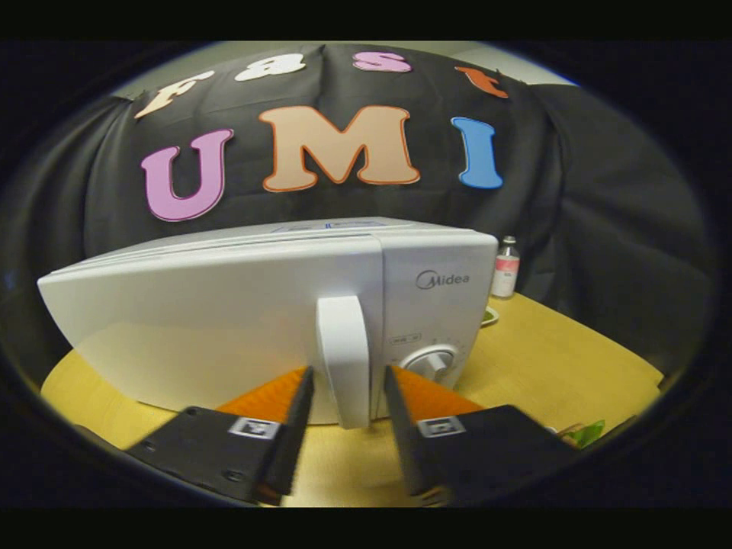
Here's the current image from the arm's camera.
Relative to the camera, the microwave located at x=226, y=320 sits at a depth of 11.5 cm.
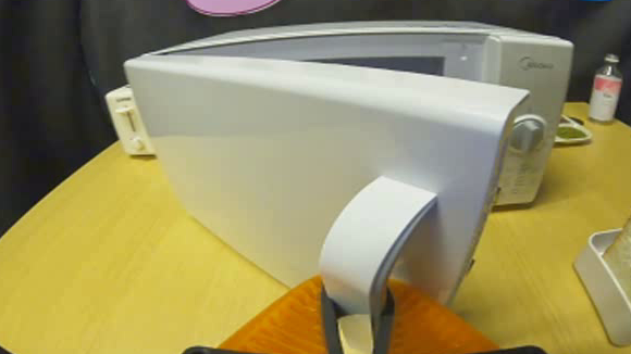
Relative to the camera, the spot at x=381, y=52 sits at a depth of 29.2 cm.
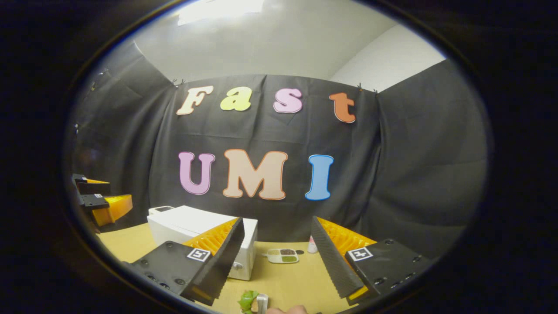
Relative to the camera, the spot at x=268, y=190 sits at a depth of 81.5 cm.
